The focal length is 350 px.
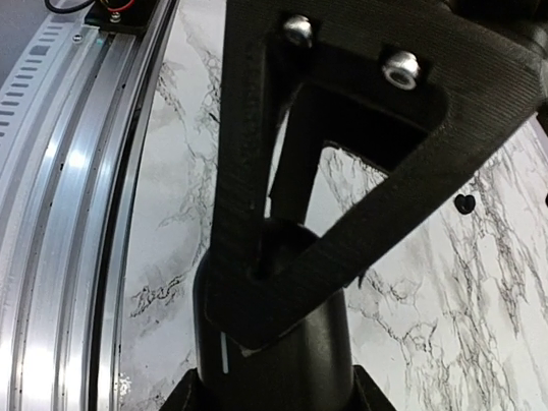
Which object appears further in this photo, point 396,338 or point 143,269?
point 396,338

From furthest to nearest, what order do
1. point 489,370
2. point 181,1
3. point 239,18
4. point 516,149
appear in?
point 516,149, point 181,1, point 489,370, point 239,18

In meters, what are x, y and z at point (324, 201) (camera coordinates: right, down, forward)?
(0.042, -0.003, 0.290)

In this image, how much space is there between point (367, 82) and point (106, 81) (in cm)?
28.1

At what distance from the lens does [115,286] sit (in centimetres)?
20.3

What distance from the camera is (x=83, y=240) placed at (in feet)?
0.68

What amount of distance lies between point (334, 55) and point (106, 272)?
199 mm

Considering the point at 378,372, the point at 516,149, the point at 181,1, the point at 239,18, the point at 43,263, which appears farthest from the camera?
the point at 516,149

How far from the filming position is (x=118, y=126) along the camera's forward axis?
0.26 metres

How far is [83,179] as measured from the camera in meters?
0.23

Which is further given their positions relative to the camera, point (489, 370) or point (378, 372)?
point (489, 370)

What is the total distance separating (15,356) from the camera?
159 mm

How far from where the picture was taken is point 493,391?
26.2cm

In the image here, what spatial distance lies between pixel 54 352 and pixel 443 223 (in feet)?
1.17

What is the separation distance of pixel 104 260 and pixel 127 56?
200mm

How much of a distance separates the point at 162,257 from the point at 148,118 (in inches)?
4.71

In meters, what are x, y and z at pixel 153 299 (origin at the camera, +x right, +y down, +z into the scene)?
(-0.076, 0.059, 0.207)

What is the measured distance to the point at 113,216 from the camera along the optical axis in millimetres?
223

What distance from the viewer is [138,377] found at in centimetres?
18.1

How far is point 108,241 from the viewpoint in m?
0.21

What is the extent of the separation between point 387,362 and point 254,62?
249 mm

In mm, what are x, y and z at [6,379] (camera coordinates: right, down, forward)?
(-160, 104, 150)

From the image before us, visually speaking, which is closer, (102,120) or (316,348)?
(316,348)
